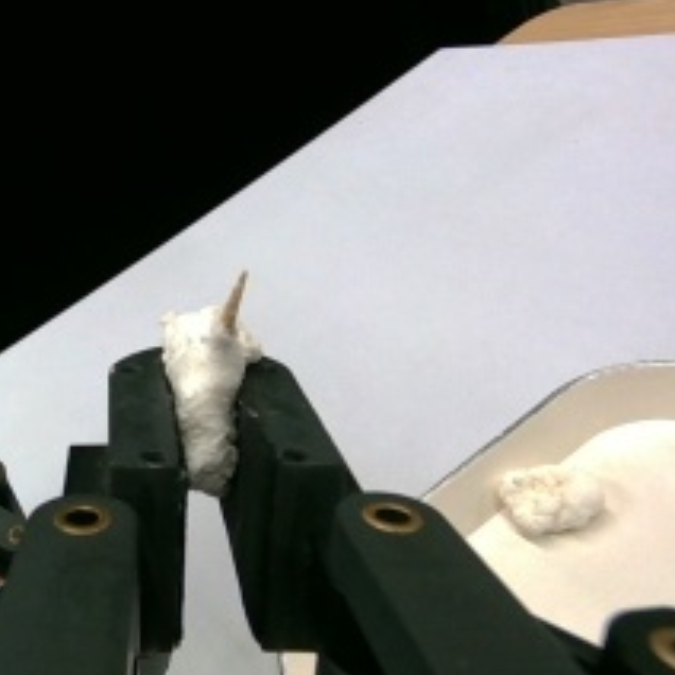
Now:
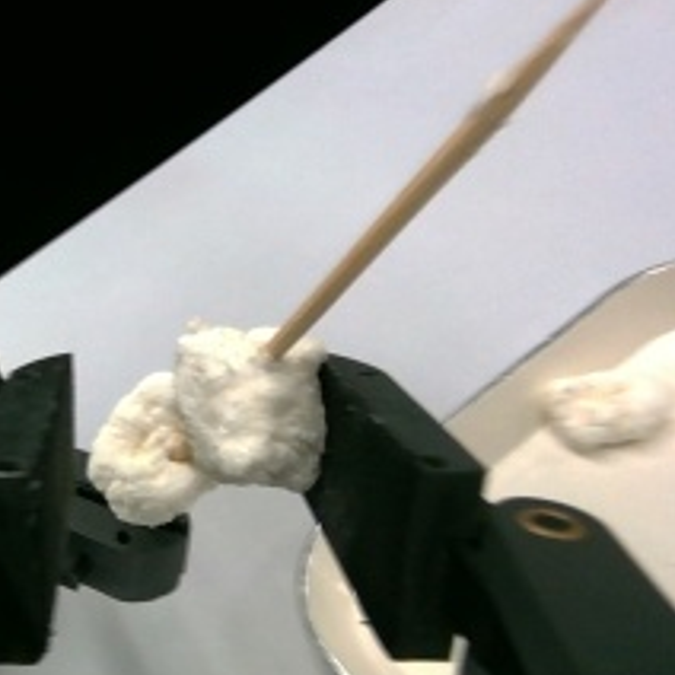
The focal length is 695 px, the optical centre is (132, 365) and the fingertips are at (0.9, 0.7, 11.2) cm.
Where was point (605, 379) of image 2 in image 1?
[550, 472]
